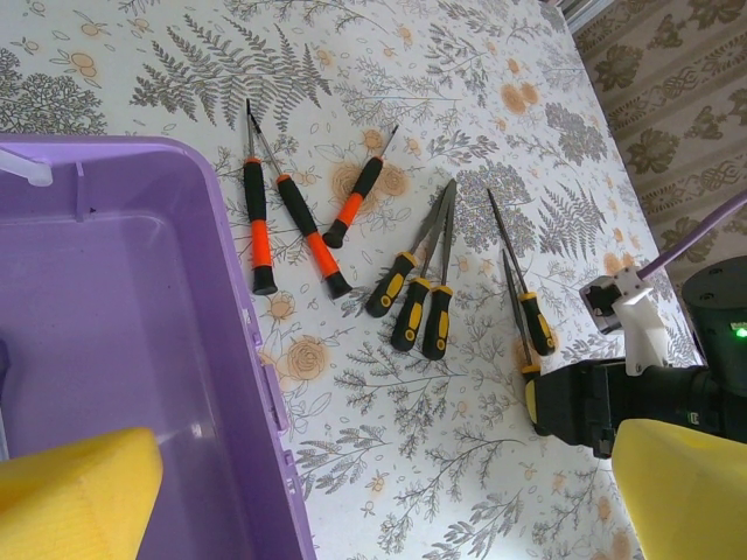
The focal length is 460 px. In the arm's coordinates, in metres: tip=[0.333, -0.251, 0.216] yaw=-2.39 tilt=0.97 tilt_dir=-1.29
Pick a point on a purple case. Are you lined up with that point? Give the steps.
Purple case: at (128, 321)
Spot straight below the gripper: (187, 456)
Gap right in the image ≈ -0.041 m
Gap up in the image ≈ 0.071 m
Image right, in the arm's axes = (cos(yaw), sin(yaw)) = (cos(-2.39), sin(-2.39)) = (-0.731, -0.683)
Image up, in the arm's axes = (-sin(yaw), cos(yaw)) = (0.683, -0.731)
Move = gap right × image right + gap up × image up = -0.041 × (-0.731, -0.683) + 0.071 × (0.683, -0.731) = (0.078, -0.024) m
Target = tip + move = (0.333, -0.251) + (0.078, -0.024) = (0.411, -0.275) m
Length of the move = √(0.078² + (-0.024)²) = 0.082 m
Lined up (within 0.02 m)? 0.082 ≥ 0.02, so no
